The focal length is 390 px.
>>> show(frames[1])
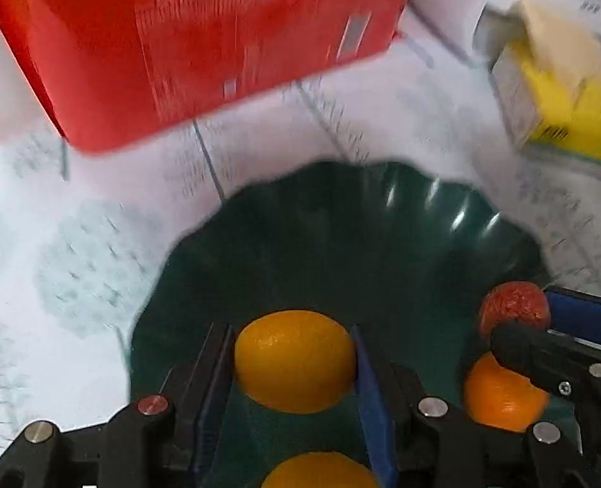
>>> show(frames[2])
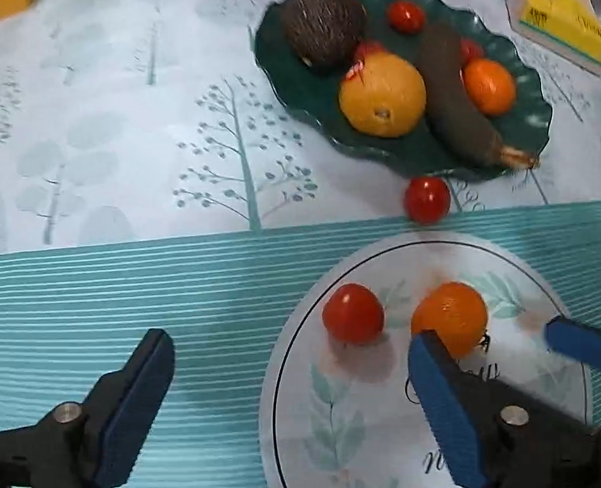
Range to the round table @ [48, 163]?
Approximately 22.1 centimeters.
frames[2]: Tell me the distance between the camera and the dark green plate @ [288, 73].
Approximately 24.5 centimeters.
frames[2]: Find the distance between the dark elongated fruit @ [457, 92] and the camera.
Approximately 22.8 centimeters.
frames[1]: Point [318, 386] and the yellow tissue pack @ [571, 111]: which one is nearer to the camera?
Point [318, 386].
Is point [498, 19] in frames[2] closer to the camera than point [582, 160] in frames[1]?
No.
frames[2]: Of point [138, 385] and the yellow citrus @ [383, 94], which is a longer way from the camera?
The yellow citrus @ [383, 94].
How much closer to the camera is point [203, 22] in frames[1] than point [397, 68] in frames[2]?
3.4 centimeters.
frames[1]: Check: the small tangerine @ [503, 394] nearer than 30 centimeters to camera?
Yes.
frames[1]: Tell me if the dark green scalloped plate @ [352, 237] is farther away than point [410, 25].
No.
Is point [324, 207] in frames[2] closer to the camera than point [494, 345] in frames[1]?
No.
